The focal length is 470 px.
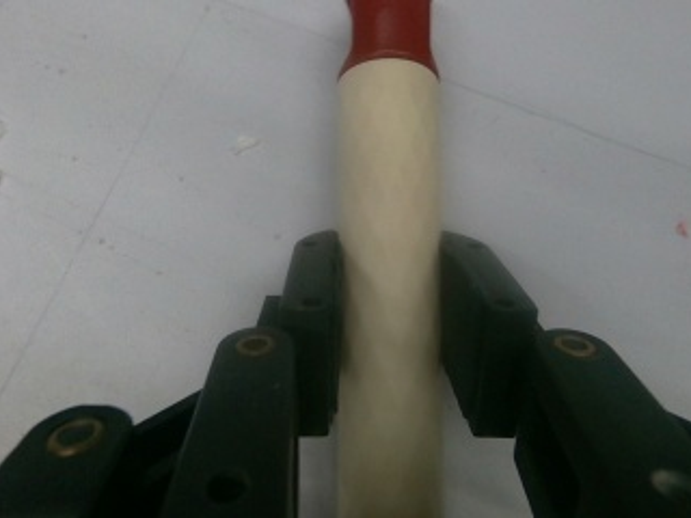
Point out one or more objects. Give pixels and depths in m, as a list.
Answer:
- smooth cream brush handle [389,216]: 0.087 m

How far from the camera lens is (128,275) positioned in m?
0.112

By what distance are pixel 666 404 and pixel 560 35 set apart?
0.325 ft

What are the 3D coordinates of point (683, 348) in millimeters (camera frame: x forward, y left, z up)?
(111, -81, -22)

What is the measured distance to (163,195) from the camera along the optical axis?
11.6 centimetres

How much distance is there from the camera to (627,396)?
0.060 metres

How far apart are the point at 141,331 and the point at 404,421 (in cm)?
6.5

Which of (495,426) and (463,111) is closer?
(495,426)

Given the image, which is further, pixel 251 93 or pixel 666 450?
pixel 251 93

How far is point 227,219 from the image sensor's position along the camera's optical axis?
0.378 ft

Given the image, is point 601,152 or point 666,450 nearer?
point 666,450

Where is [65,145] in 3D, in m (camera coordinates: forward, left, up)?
(0.118, 0.071, 0.029)

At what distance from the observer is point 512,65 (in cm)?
12.6

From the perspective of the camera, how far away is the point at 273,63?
12.4cm

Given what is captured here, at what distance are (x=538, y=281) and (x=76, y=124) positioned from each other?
0.122 m

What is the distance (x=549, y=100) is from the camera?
0.406 ft

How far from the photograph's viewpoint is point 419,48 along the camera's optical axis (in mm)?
95
